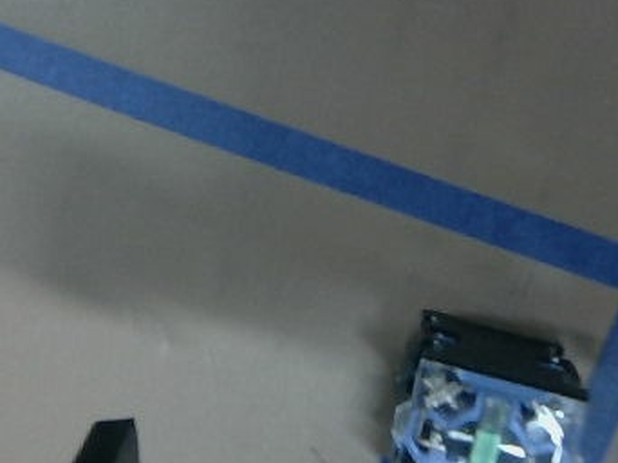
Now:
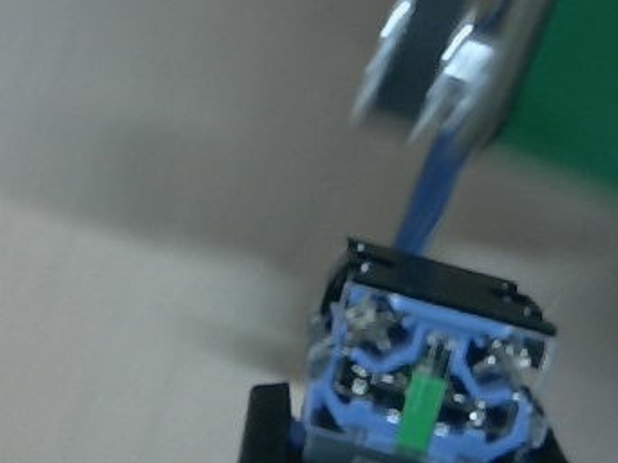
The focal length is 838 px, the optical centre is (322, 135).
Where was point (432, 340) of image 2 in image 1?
moved
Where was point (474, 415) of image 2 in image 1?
moved
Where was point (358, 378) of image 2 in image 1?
moved
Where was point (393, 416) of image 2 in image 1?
moved
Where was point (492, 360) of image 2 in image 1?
moved
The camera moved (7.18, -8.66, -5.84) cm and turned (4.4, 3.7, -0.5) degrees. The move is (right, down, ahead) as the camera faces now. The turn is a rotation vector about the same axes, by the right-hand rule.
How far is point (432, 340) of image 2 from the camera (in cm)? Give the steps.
In image 1: it moved, so can't triangulate
Estimated depth ~ 13.1 cm
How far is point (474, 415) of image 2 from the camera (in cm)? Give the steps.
In image 1: it moved, so can't triangulate
Estimated depth ~ 13.1 cm
